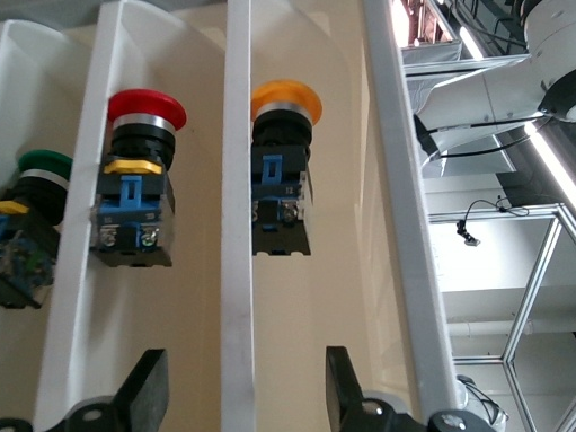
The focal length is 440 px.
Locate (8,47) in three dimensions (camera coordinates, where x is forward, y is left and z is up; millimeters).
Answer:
(225, 150, 90)

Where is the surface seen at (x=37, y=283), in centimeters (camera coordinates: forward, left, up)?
(20.3, 11.8, -3.2)

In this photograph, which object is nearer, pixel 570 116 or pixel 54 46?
pixel 54 46

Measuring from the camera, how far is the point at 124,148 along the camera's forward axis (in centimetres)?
18.7

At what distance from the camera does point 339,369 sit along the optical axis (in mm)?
140

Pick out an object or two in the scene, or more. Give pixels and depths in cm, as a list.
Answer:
- orange-yellow-capped button [282, 170]: 18.2 cm
- red-capped button [142, 176]: 18.1 cm

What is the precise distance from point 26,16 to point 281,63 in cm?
14.1

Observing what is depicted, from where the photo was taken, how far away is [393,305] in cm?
15.4

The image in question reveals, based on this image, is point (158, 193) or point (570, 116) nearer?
point (158, 193)

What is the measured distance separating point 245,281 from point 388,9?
5.19 inches

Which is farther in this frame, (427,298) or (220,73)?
(220,73)

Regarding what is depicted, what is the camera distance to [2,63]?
22.1cm

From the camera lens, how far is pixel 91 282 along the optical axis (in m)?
0.171

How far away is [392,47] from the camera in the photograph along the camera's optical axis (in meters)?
0.180

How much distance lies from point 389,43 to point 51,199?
0.176 metres

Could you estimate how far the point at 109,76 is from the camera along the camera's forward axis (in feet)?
0.651

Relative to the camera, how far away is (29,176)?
0.705 ft

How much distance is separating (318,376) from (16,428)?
0.181 m
